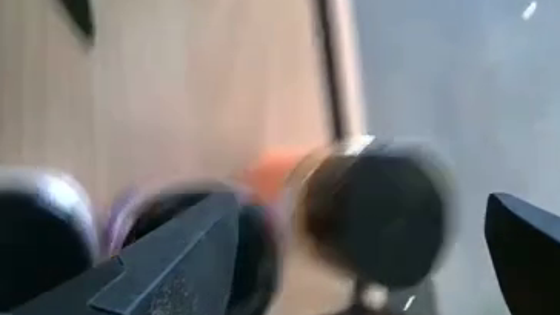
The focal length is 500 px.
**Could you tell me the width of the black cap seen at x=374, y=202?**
Best guess: 4.4 centimetres.

